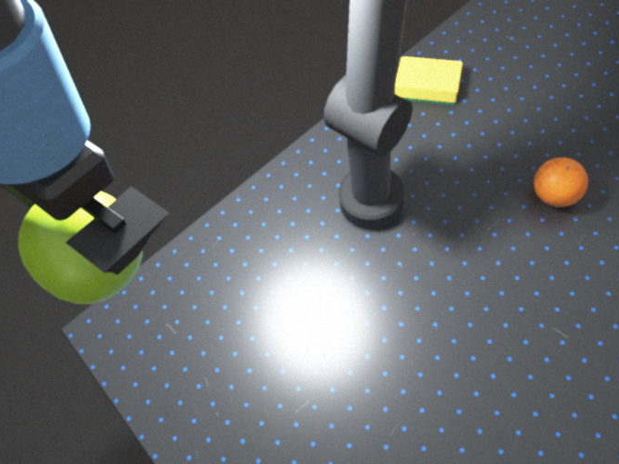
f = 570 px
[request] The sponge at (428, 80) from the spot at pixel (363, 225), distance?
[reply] Estimated: 25.6 centimeters.
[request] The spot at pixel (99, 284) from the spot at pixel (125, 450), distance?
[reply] Estimated: 121.8 centimeters.
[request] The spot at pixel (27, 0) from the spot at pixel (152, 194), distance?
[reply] Estimated: 157.1 centimeters.
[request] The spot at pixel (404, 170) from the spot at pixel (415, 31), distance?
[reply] Estimated: 132.8 centimeters.
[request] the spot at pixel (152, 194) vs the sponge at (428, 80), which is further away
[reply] The spot at pixel (152, 194) lies farther out.
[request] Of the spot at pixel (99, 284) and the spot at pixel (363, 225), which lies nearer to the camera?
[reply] I'd say the spot at pixel (99, 284).
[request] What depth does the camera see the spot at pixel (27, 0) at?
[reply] 26.1 centimeters from the camera.
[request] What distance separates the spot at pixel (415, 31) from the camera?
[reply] Roughly 198.7 centimeters from the viewpoint.
